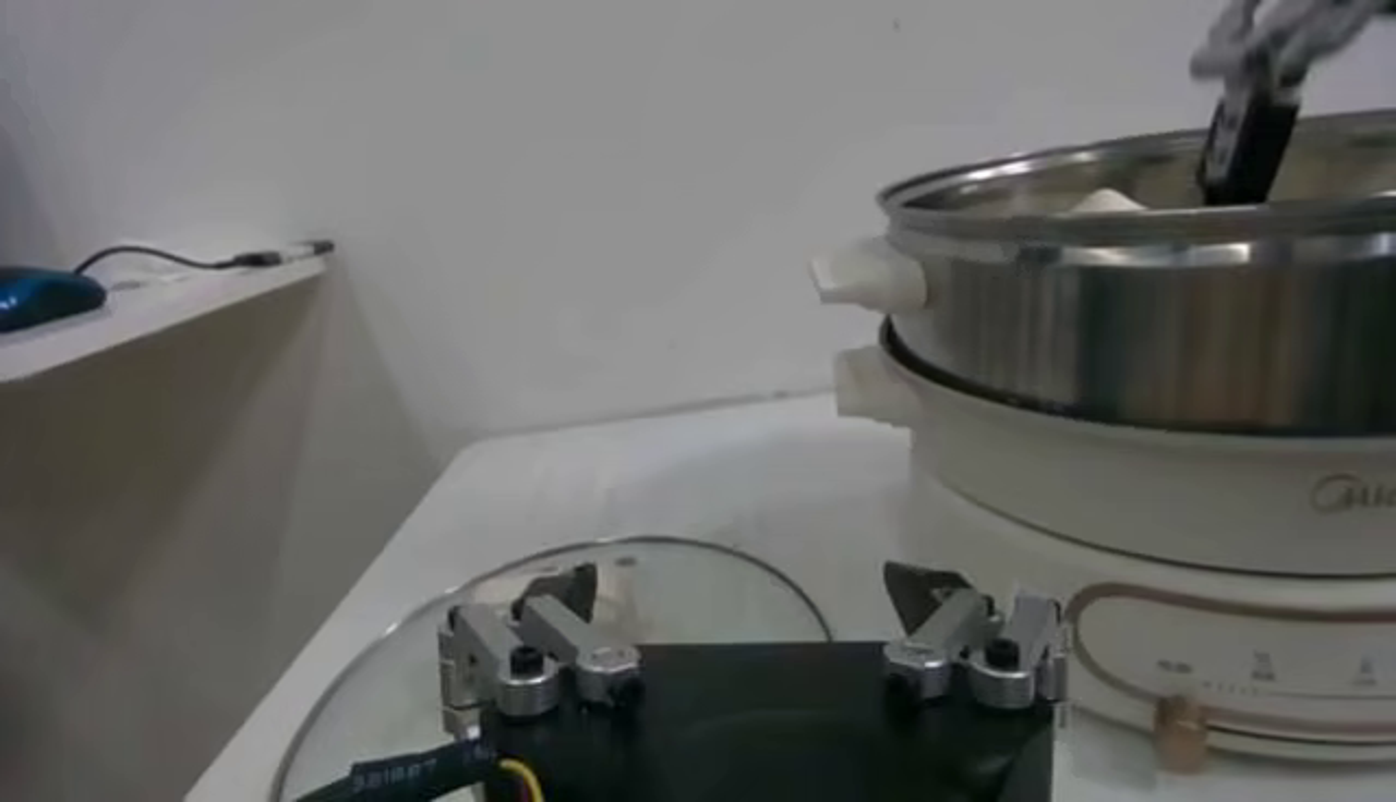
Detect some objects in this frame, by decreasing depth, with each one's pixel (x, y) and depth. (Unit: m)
- black cable: [308, 249]; 0.670 m
- blue computer mouse: [29, 297]; 0.460 m
- clear glass lid: [651, 589]; 0.449 m
- white electric cooker: [1237, 578]; 0.254 m
- stainless steel steamer pot: [1093, 282]; 0.242 m

